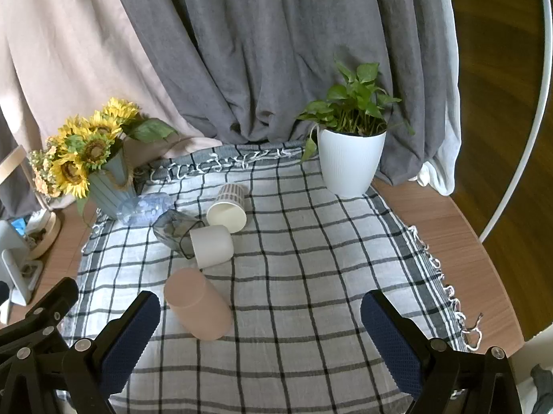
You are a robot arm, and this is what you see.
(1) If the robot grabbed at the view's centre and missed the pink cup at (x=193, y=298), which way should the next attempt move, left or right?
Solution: Left
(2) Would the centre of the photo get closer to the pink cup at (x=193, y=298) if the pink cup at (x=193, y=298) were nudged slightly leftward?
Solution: No
